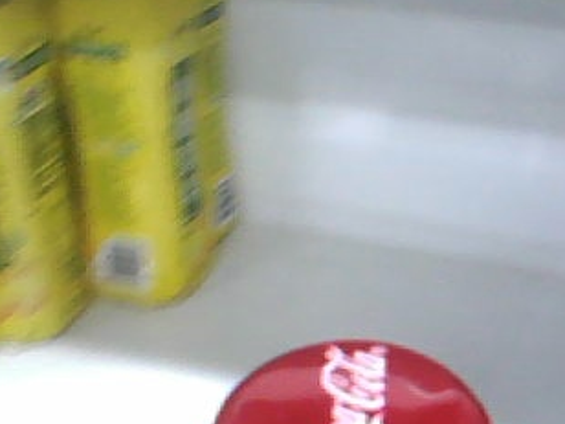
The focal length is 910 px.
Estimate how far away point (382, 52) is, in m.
0.528
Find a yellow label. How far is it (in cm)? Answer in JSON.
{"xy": [131, 68], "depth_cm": 44.1}
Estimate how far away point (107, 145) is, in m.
0.464
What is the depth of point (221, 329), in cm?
49.1
